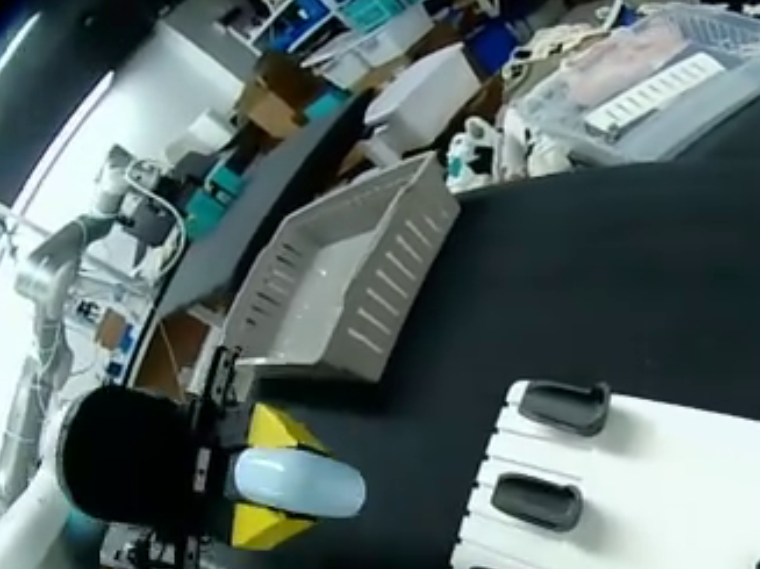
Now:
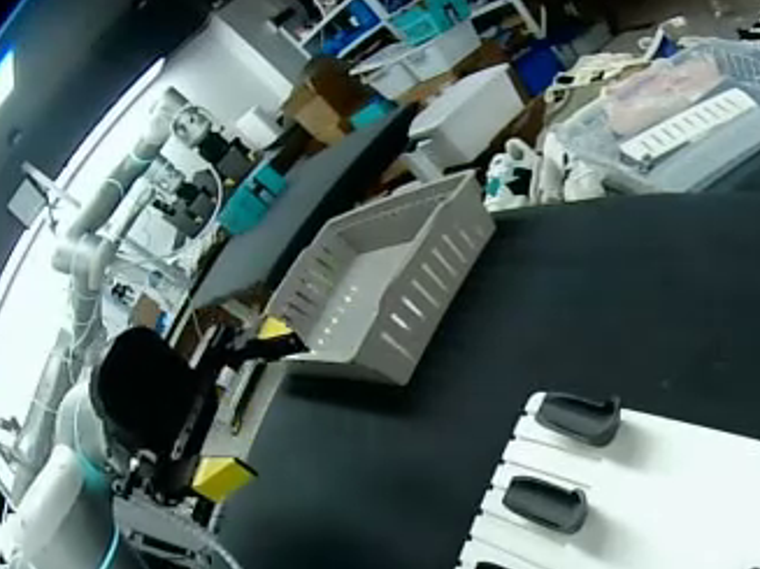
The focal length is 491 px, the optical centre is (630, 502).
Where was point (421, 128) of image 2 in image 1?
[377, 114]
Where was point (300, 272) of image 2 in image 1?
[263, 272]
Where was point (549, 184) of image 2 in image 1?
[512, 161]
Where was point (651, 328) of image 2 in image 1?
[635, 306]
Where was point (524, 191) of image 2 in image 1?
[486, 170]
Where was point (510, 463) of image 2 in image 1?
[495, 458]
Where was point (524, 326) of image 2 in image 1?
[498, 311]
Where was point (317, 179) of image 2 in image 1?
[274, 176]
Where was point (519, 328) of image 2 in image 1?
[493, 314]
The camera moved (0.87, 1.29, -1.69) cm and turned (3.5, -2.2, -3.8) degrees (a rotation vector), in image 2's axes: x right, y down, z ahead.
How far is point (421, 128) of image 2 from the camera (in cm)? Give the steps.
Match in image 1: (377, 114)
Lens distortion: too large to triangulate
Depth by eye ≈ 118.5 cm
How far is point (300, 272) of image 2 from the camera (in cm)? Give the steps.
Match in image 1: (263, 272)
Lens distortion: too large to triangulate
Depth by eye ≈ 53.9 cm
